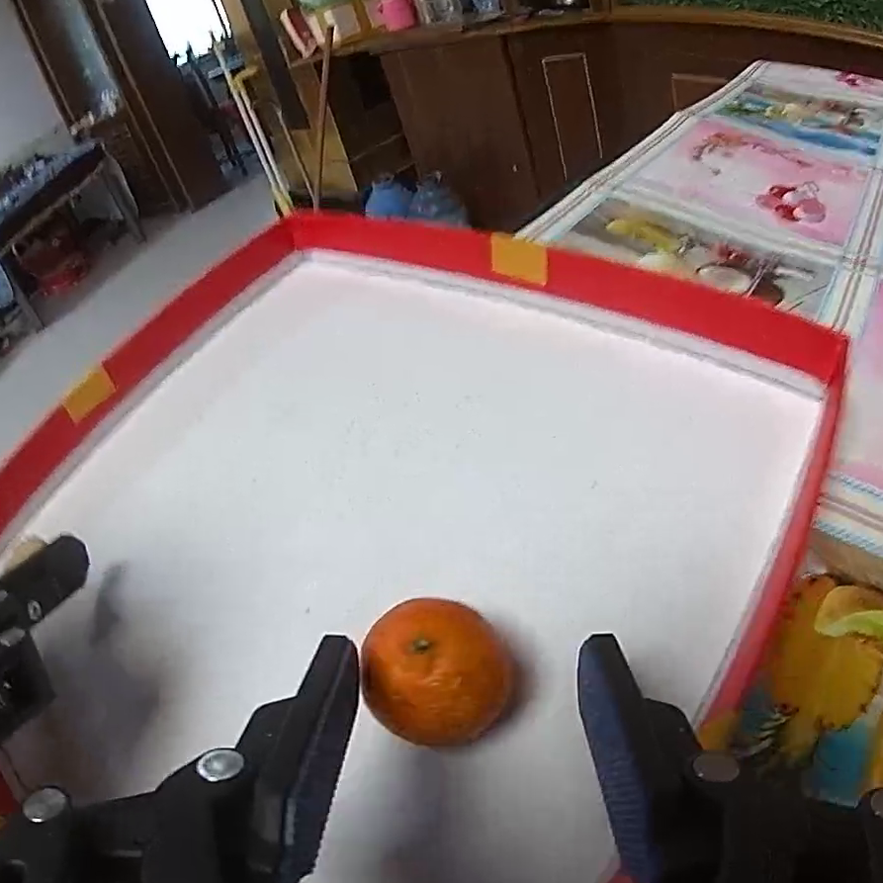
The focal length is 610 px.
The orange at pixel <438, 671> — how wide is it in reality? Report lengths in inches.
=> 1.2 inches
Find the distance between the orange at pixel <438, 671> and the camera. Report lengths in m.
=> 0.116 metres
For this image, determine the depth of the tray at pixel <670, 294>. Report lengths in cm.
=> 18.8 centimetres
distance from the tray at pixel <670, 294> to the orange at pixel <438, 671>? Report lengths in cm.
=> 14.6 centimetres
